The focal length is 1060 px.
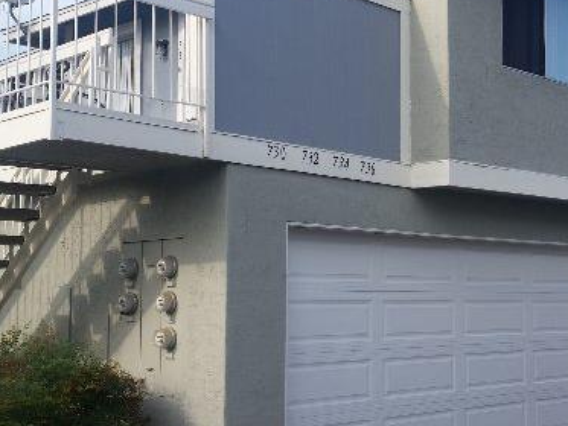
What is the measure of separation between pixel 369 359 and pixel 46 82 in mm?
3856

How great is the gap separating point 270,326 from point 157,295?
1097 mm

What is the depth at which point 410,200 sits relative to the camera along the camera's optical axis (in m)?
10.3

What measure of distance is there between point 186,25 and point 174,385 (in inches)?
120

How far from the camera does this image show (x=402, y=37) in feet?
34.4

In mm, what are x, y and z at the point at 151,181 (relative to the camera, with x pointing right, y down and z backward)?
(-1179, -281, -9623)

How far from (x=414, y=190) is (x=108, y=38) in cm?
327

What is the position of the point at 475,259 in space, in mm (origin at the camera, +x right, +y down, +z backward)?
(2028, 493, -11061)

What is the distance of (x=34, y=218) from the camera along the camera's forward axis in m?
11.0

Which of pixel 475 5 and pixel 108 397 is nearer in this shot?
pixel 108 397

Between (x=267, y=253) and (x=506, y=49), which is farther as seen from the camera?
(x=506, y=49)

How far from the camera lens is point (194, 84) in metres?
8.83

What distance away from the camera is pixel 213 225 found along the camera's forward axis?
8.89m

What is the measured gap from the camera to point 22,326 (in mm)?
11235

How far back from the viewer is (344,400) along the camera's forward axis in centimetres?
969

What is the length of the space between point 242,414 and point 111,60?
3.12 m

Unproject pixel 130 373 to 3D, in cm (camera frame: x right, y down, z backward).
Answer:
(-135, 142, -953)

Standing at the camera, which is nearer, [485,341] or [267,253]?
[267,253]

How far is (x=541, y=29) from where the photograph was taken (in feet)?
37.2

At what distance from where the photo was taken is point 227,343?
8.67 metres

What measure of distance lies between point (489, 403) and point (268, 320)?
3.26m
